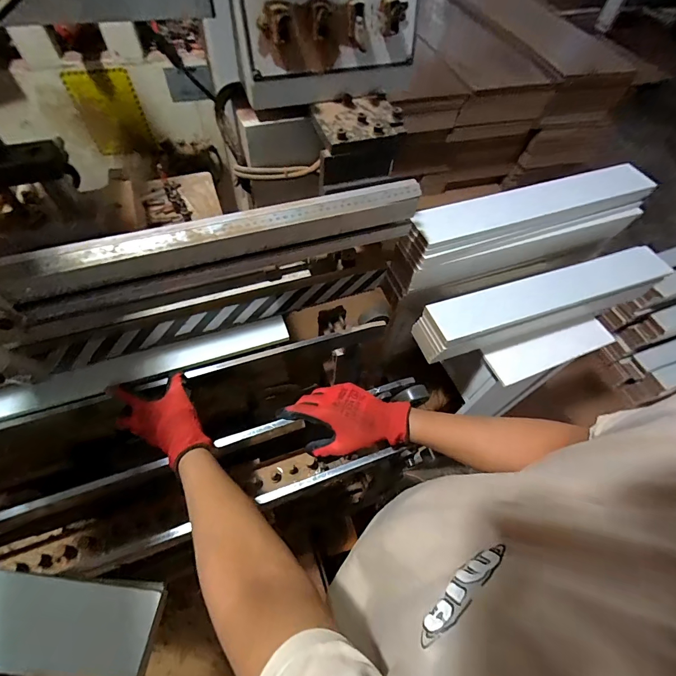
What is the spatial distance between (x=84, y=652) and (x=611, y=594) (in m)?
0.46

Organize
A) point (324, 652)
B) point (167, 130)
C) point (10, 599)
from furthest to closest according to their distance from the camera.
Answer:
1. point (167, 130)
2. point (10, 599)
3. point (324, 652)

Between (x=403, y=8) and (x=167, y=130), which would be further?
(x=167, y=130)

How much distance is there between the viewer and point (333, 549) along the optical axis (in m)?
1.08

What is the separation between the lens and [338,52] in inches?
17.25

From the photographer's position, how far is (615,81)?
56.62 inches

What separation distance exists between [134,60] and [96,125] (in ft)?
0.91

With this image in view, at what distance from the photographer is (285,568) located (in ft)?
1.07

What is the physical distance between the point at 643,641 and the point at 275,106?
57.0 cm

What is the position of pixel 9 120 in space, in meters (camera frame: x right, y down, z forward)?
(-1.062, -0.705, 1.156)

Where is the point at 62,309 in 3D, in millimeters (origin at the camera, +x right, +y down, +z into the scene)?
(-343, -35, 445)

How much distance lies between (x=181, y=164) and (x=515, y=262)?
4.455 ft

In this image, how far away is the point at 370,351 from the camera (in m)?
1.21

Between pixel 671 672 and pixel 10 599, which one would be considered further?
pixel 10 599

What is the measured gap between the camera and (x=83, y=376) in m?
0.56

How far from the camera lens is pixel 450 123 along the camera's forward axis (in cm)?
133.1

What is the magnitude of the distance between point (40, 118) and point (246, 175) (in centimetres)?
120.5

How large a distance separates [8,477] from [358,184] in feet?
2.67

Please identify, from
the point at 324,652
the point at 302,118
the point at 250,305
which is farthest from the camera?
the point at 250,305

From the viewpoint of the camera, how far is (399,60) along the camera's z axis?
471mm

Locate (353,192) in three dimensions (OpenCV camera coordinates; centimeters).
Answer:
(2.1, -19.8, 48.8)

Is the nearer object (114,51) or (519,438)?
(519,438)

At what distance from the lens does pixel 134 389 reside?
558 mm
